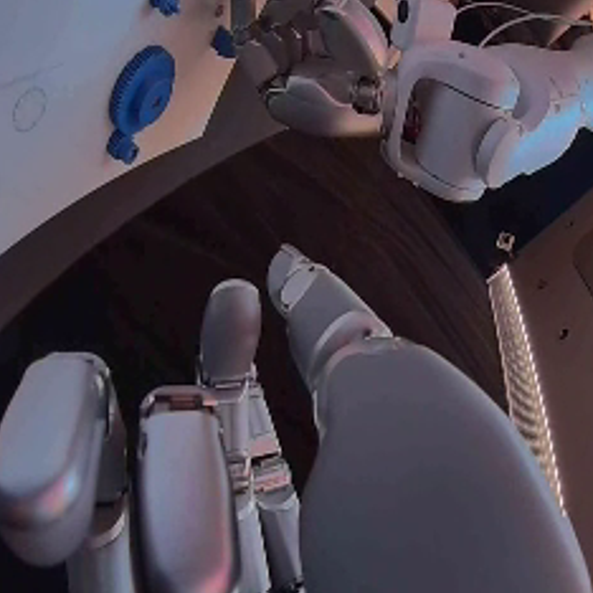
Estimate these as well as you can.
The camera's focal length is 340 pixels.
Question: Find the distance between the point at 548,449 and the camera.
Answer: Approximately 55.7 inches.

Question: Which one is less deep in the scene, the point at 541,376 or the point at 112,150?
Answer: The point at 112,150 is closest.

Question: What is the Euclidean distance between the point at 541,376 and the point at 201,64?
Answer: Straight line: 87.5 inches.

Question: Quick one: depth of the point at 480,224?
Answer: 125.0 inches, roughly.

